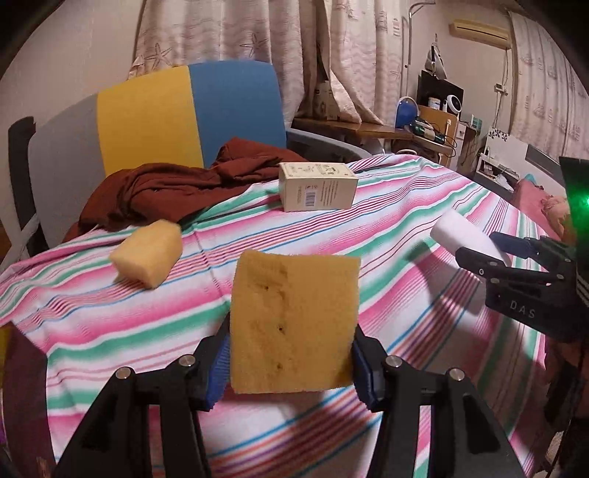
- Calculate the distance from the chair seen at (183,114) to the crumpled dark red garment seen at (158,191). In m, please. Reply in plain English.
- Best guess: 0.626 meters.
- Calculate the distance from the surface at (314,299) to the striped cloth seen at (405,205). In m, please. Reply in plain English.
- Best guess: 0.298 meters.
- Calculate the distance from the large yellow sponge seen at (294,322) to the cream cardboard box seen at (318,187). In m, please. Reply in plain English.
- Best guess: 0.220 meters.
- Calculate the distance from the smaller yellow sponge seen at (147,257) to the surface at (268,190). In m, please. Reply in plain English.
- Best guess: 0.208 meters.
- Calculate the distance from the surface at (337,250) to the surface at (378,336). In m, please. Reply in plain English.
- Best guess: 0.107 meters.
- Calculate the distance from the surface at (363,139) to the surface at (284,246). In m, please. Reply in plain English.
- Best guess: 0.979 meters.
